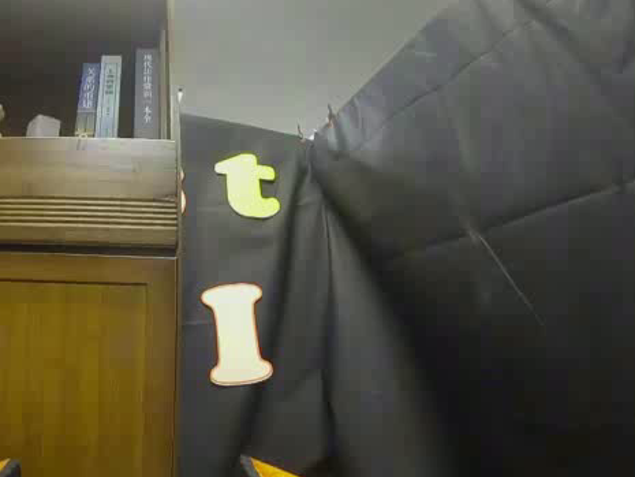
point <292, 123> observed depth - 70 inches
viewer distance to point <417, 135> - 41 inches
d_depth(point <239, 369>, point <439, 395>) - 10 inches
